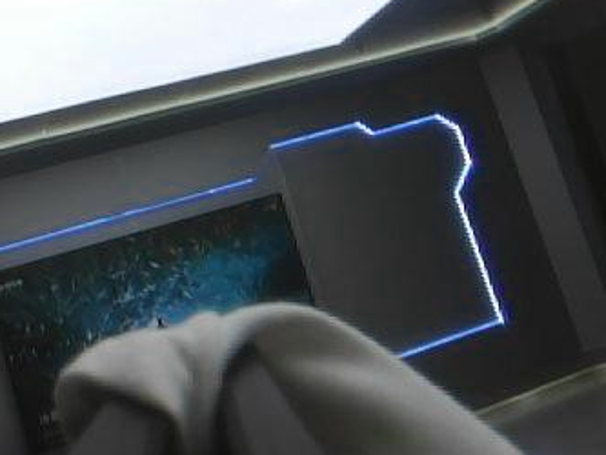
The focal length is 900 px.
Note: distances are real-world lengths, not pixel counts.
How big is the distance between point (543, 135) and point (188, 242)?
2.288 meters

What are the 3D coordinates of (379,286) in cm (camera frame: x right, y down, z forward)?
(40.2, 31.4, 494.6)

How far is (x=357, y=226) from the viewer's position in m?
4.986

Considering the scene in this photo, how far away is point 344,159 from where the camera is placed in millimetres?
5058

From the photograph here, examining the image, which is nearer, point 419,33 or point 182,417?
point 182,417

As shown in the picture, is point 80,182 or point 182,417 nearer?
point 182,417

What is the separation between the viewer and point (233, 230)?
4648mm

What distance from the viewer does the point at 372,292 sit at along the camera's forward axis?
491.9 centimetres

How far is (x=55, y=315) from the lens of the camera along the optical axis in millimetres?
4475

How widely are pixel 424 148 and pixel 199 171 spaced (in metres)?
1.387

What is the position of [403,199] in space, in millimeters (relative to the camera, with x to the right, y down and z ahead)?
(556, -162, 5169)

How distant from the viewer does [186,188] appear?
474.5 centimetres

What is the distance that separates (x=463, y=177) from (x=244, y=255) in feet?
4.919

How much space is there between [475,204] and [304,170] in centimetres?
112.1

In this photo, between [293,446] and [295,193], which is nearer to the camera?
[293,446]

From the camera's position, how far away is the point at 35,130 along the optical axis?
4421 millimetres

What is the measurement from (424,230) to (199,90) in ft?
5.038

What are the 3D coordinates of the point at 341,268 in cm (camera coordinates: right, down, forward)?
(19.8, 21.5, 485.7)

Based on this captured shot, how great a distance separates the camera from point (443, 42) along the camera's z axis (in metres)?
5.300

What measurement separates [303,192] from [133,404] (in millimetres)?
4788

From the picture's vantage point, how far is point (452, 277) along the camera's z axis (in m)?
5.197
